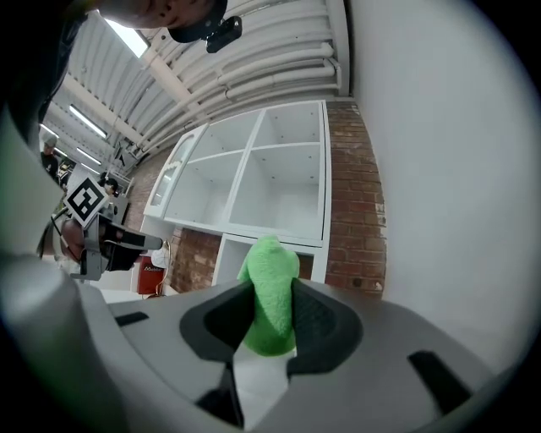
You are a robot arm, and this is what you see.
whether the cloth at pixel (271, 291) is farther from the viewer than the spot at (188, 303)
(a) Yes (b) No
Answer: (a)
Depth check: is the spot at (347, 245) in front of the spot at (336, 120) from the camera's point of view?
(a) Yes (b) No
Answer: (a)
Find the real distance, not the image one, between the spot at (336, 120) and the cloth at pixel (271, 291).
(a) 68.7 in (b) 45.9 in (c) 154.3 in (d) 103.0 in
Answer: (b)
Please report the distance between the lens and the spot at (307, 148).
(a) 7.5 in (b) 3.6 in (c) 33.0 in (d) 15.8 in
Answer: (d)
